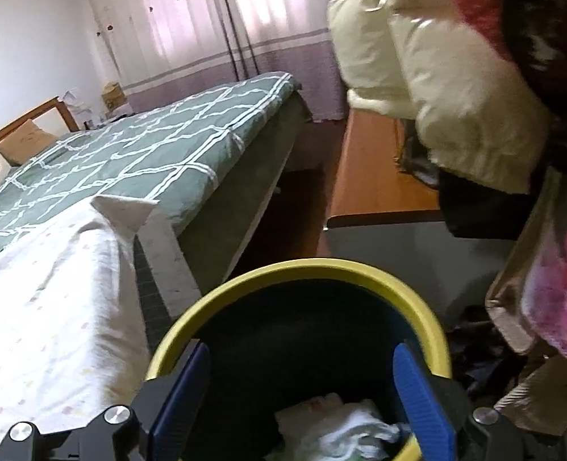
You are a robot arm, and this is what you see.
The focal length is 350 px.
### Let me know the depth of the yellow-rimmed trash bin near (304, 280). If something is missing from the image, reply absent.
32.1 cm or so.

